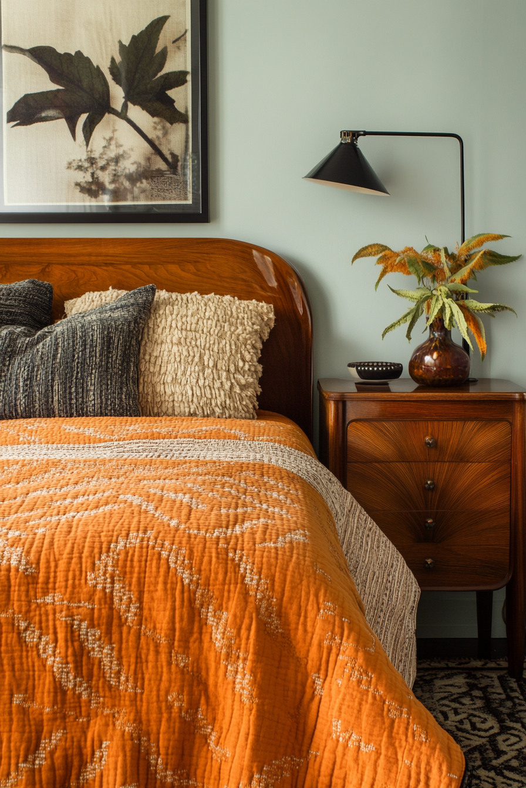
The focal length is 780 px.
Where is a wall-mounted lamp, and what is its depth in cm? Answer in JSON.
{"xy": [360, 169], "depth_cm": 217.2}
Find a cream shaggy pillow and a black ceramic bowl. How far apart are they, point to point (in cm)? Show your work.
Cream shaggy pillow: at (195, 352), depth ~ 199.0 cm
Black ceramic bowl: at (374, 371), depth ~ 216.2 cm
Difference across the image ~ 48.1 cm
Depth difference = 216.2 - 199.0 = 17.2 cm
Distance = sqrt(difference across the image**2 + depth difference**2) = sqrt(48.1**2 + 17.2**2) = 51.1 cm
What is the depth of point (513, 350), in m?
2.362
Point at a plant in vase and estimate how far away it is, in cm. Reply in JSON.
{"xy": [441, 302], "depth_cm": 207.6}
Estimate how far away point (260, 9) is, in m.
2.303
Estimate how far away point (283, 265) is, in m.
2.291
